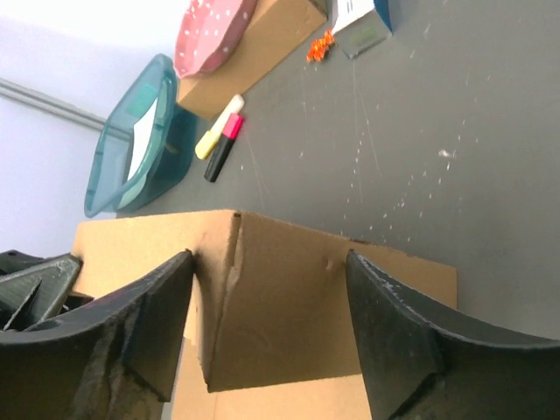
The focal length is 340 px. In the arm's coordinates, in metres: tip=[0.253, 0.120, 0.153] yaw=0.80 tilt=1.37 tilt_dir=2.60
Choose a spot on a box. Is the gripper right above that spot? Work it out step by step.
Box: at (283, 24)
Going straight down, the gripper lands at: (271, 259)
Gap right in the picture: about -0.101 m, ignoring height (the point only appears right of the landing spot because of the viewpoint)
Gap up in the picture: about 0.325 m
Picture right, in the arm's axes = (cos(yaw), sin(yaw)) = (cos(0.80), sin(0.80)) = (0.697, 0.717)
Picture up, in the arm's axes = (-sin(yaw), cos(yaw)) = (-0.717, 0.697)
Move = gap right * picture right + gap up * picture up = -0.101 * (0.697, 0.717) + 0.325 * (-0.717, 0.697) = (-0.303, 0.154) m
Target = tip + move = (0.253, 0.120) + (-0.303, 0.154) = (-0.050, 0.274) m
Length of the move = sqrt((-0.303)^2 + 0.154^2) = 0.340 m
Lined up (within 0.02 m)? 0.340 >= 0.02, so no
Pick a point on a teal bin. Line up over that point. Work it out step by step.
Teal bin: at (162, 149)
Going straight down, the gripper lands at: (271, 259)
Gap right in the picture: about -0.354 m
Gap up in the picture: about 0.260 m
Picture right, in the arm's axes = (cos(yaw), sin(yaw)) = (cos(0.80), sin(0.80)) = (0.697, 0.717)
Picture up, in the arm's axes = (-sin(yaw), cos(yaw)) = (-0.717, 0.697)
Move = gap right * picture right + gap up * picture up = -0.354 * (0.697, 0.717) + 0.260 * (-0.717, 0.697) = (-0.433, -0.073) m
Target = tip + move = (0.253, 0.120) + (-0.433, -0.073) = (-0.180, 0.047) m
Length of the move = sqrt((-0.433)^2 + (-0.073)^2) = 0.439 m
Lined up already (within 0.02 m)? 0.439 >= 0.02, so no
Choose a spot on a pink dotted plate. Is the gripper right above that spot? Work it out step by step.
Pink dotted plate: at (214, 24)
Going straight down, the gripper lands at: (271, 259)
Gap right in the picture: about -0.199 m
Gap up in the picture: about 0.384 m
Picture right, in the arm's axes = (cos(yaw), sin(yaw)) = (cos(0.80), sin(0.80)) = (0.697, 0.717)
Picture up, in the arm's axes = (-sin(yaw), cos(yaw)) = (-0.717, 0.697)
Move = gap right * picture right + gap up * picture up = -0.199 * (0.697, 0.717) + 0.384 * (-0.717, 0.697) = (-0.414, 0.125) m
Target = tip + move = (0.253, 0.120) + (-0.414, 0.125) = (-0.161, 0.245) m
Length of the move = sqrt((-0.414)^2 + 0.125^2) = 0.432 m
Lined up (within 0.02 m)? 0.432 >= 0.02, so no
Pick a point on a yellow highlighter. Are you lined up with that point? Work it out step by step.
Yellow highlighter: at (206, 143)
Going straight down, the gripper lands at: (271, 259)
Gap right in the picture: about -0.298 m
Gap up in the picture: about 0.262 m
Picture right, in the arm's axes = (cos(yaw), sin(yaw)) = (cos(0.80), sin(0.80)) = (0.697, 0.717)
Picture up, in the arm's axes = (-sin(yaw), cos(yaw)) = (-0.717, 0.697)
Move = gap right * picture right + gap up * picture up = -0.298 * (0.697, 0.717) + 0.262 * (-0.717, 0.697) = (-0.396, -0.031) m
Target = tip + move = (0.253, 0.120) + (-0.396, -0.031) = (-0.143, 0.089) m
Length of the move = sqrt((-0.396)^2 + (-0.031)^2) = 0.397 m
Lined up (within 0.02 m)? 0.397 >= 0.02, so no
